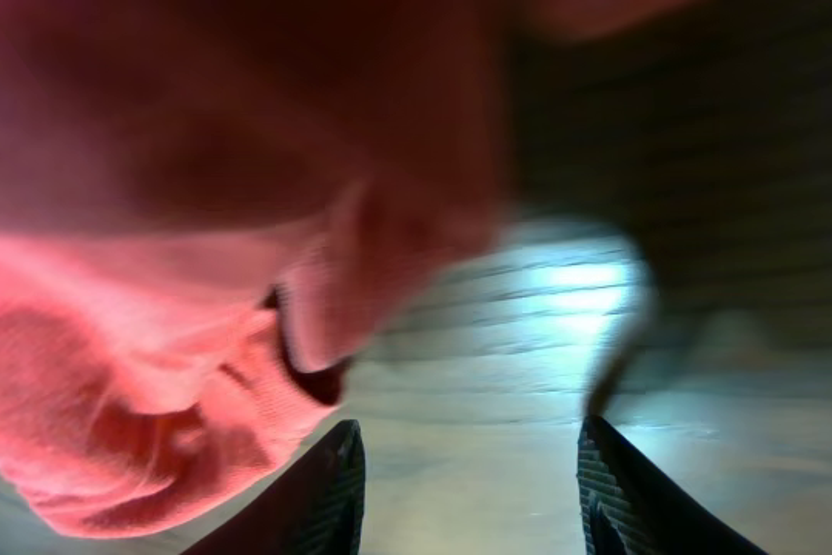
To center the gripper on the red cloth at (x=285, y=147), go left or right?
left
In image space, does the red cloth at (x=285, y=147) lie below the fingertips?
no
